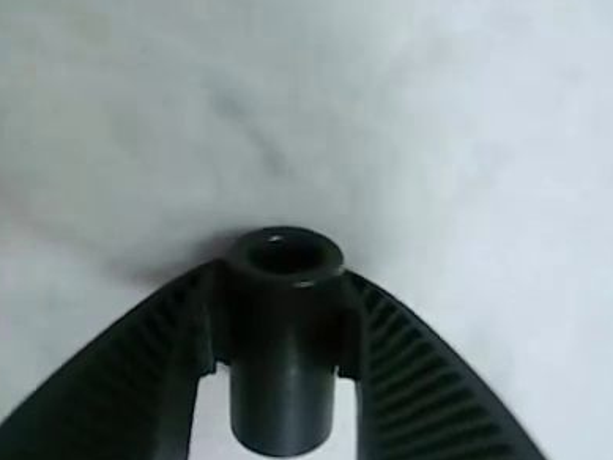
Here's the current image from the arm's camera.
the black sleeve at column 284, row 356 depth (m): 0.125
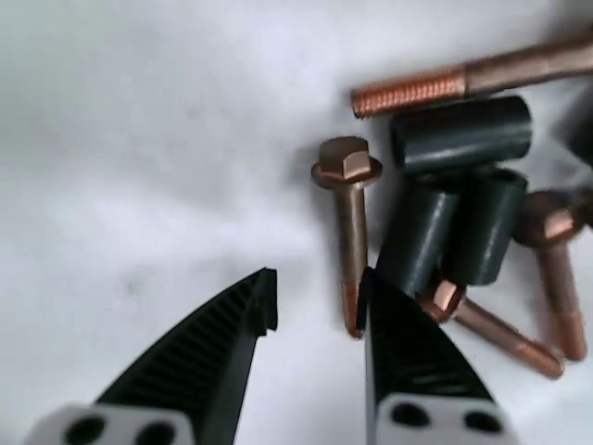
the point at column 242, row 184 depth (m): 0.142
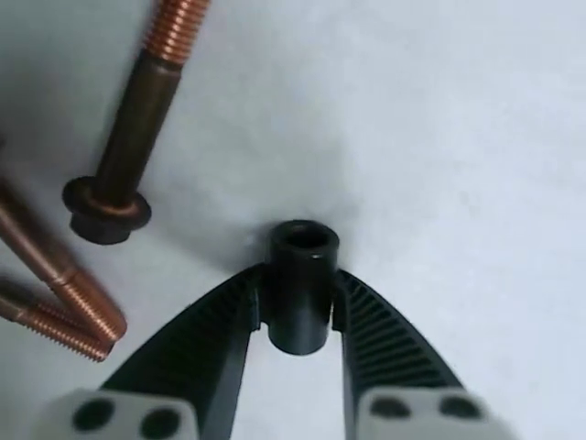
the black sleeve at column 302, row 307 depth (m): 0.118
